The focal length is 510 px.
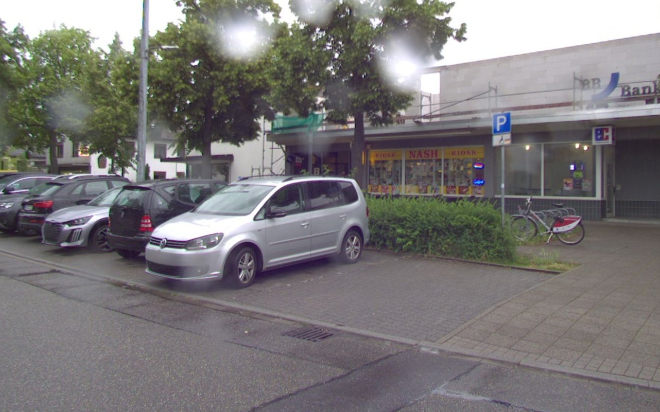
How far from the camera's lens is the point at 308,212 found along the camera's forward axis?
8.66m

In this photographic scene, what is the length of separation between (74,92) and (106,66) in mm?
2439

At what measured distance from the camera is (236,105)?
76.4 ft

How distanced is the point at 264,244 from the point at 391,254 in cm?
378

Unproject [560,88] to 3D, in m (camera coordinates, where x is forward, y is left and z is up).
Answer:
(18.68, -8.54, 4.22)

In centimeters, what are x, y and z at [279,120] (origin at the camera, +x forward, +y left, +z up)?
(2707, 270, 441)

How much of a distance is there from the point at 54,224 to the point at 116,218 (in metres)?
2.19

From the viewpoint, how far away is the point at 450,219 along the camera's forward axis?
10395mm

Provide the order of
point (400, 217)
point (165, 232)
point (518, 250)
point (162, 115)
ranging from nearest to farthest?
point (165, 232) → point (518, 250) → point (400, 217) → point (162, 115)

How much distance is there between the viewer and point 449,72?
2157 centimetres

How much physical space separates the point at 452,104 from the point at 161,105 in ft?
39.2

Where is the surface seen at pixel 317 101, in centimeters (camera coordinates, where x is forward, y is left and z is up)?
(1913, 46, 384)

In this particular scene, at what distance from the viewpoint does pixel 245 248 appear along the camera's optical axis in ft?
24.9

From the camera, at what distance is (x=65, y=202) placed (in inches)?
436

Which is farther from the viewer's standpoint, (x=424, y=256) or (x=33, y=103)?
(x=33, y=103)

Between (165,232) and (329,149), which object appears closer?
(165,232)

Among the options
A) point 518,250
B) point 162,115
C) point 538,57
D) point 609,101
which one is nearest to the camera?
point 518,250

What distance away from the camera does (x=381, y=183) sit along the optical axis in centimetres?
2480

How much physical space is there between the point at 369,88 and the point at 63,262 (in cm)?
973

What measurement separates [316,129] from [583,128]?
473 inches

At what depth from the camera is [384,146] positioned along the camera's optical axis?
79.6 feet

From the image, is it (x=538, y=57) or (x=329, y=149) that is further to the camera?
(x=329, y=149)

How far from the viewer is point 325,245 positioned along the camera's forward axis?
9039 millimetres
